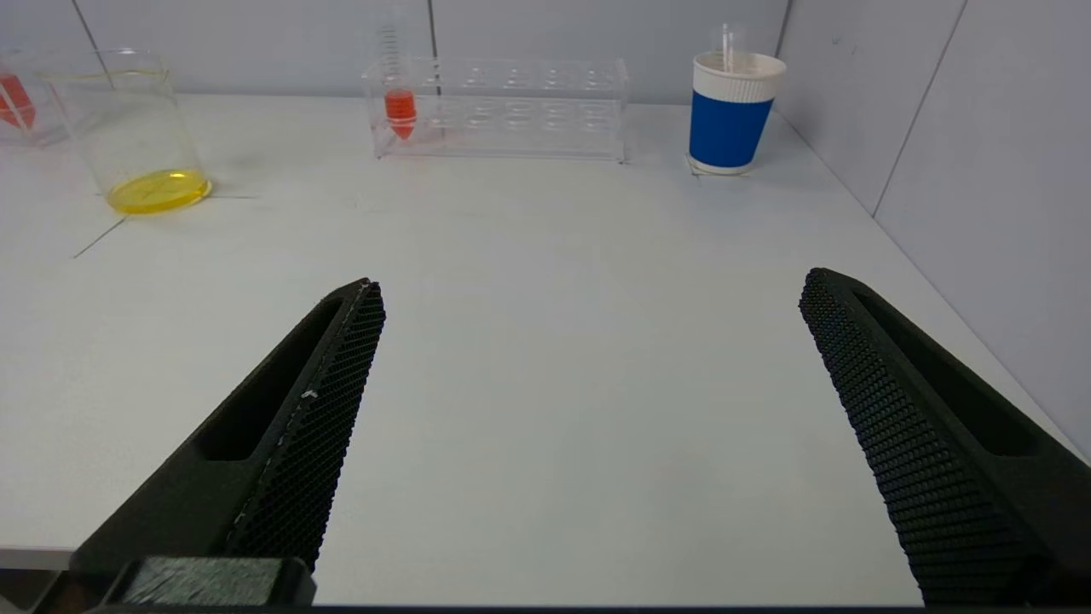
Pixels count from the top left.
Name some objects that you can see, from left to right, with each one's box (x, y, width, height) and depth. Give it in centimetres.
1. clear plastic cup: [39, 49, 172, 164], 38.7 cm
2. clear plastic tube: [378, 3, 39, 137], 50.5 cm
3. blue paper cup: [690, 52, 96, 123], 46.0 cm
4. clear plastic tube: [712, 22, 41, 51], 62.7 cm

